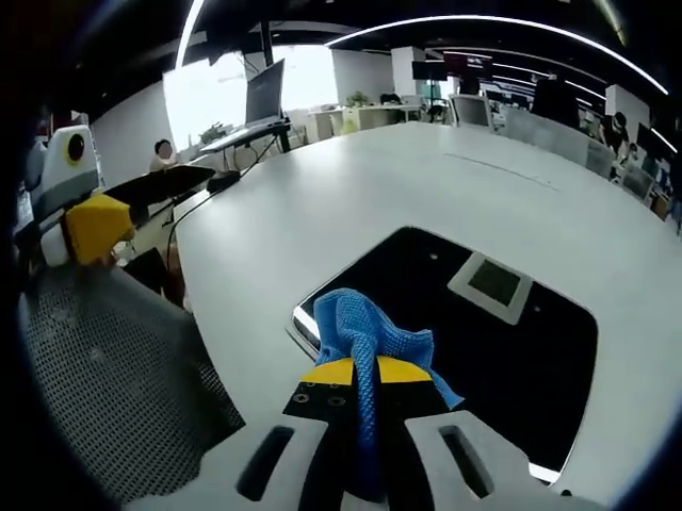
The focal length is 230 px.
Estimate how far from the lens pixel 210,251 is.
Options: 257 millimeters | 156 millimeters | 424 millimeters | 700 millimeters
257 millimeters
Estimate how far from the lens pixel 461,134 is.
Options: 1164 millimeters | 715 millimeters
715 millimeters
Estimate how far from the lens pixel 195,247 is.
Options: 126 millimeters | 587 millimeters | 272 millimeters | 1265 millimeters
272 millimeters
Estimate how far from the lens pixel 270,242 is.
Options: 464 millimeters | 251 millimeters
251 millimeters
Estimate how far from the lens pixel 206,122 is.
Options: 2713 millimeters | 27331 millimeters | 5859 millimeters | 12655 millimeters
2713 millimeters
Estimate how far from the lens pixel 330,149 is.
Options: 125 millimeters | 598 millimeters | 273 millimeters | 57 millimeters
598 millimeters
